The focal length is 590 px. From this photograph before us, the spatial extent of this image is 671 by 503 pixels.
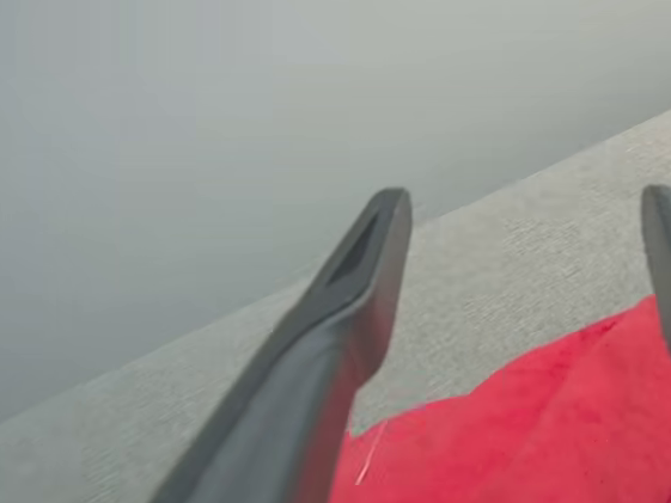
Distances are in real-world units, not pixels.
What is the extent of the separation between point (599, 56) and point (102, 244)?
1.620 ft

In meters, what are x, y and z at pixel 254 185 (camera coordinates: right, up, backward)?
(-0.070, 0.060, -0.558)

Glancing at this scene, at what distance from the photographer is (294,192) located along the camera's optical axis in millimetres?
570

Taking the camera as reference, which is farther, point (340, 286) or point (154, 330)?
point (154, 330)

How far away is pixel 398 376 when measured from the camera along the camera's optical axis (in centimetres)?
29.5

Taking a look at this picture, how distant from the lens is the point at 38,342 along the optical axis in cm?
62.0

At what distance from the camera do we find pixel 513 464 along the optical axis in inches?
8.16

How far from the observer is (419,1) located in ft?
1.559

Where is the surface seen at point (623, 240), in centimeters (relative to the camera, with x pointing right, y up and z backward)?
(17.5, 0.4, -33.3)

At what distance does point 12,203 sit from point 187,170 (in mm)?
129

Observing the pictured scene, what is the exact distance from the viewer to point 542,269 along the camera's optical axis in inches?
12.99

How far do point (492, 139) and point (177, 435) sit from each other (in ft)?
1.298

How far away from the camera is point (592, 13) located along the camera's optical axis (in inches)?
19.84

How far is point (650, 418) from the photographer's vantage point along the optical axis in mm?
196

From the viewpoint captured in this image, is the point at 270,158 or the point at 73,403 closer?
the point at 73,403

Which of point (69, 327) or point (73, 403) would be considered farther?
point (69, 327)

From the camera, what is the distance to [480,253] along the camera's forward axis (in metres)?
0.357

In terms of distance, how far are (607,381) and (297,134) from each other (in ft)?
1.248

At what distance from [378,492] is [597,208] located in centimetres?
24.3

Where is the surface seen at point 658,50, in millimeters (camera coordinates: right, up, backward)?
(337, 212, -540)

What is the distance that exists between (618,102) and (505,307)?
382 mm

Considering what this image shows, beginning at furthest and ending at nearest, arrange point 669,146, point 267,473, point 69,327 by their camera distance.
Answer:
1. point 69,327
2. point 669,146
3. point 267,473

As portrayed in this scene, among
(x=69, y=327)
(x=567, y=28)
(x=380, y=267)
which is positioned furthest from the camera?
(x=69, y=327)
